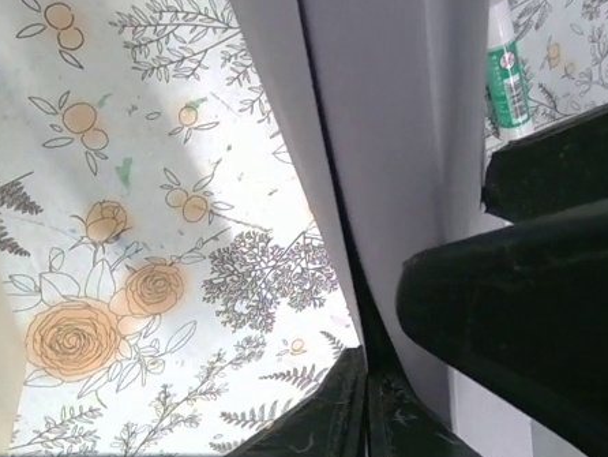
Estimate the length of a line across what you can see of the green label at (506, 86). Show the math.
Actual size ≈ 4.6 cm
Edges: (498, 48), (516, 126)
Size in pixels = √((516 − 498)² + (126 − 48)²) = 80 px
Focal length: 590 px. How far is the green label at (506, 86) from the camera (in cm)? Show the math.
Distance from the camera = focal length × actual size ÷ size in pixels = 590 × 4.6 ÷ 80 = 33.9 cm
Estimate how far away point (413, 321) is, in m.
0.081
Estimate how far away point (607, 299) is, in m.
0.063
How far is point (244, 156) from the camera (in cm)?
27.4
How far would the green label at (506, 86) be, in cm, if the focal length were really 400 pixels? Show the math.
Distance from the camera = focal length × actual size ÷ size in pixels = 400 × 4.6 ÷ 80 = 23.0 cm
